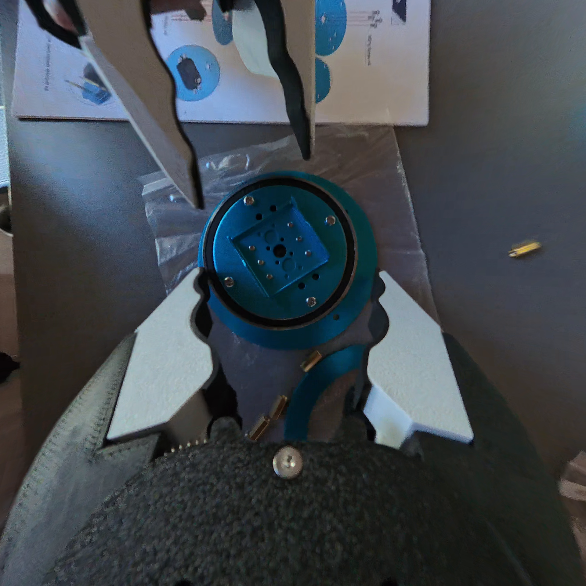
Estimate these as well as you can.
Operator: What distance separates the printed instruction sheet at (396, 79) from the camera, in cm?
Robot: 17.0 centimeters.
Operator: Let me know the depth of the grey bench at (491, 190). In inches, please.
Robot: 6.6 inches.
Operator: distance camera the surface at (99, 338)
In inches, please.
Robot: 6.5 inches.
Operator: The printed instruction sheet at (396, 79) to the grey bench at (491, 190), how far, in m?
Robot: 0.101 meters.
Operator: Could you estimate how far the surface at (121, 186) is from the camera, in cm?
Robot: 17.0 centimeters.
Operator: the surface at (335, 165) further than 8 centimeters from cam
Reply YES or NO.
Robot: YES.
